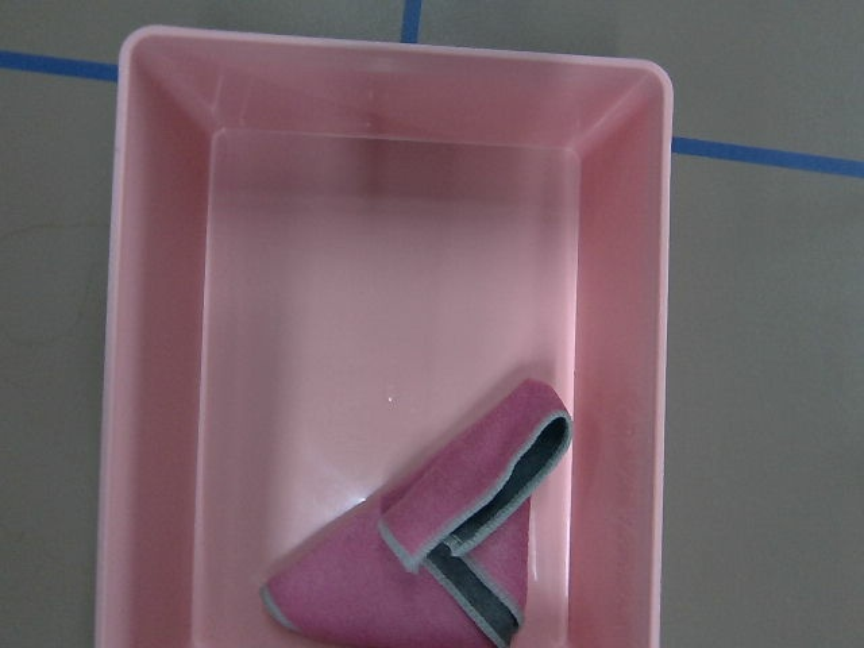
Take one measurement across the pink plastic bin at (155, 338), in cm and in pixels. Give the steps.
Real size ≈ 24.7 cm
Opposite edges: (107, 336), (665, 350)
Size in pixels = √((665 - 107)² + (350 - 336)²) = 558 px
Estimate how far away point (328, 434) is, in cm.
37.0
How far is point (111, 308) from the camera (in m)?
0.27
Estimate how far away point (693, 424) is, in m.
0.39
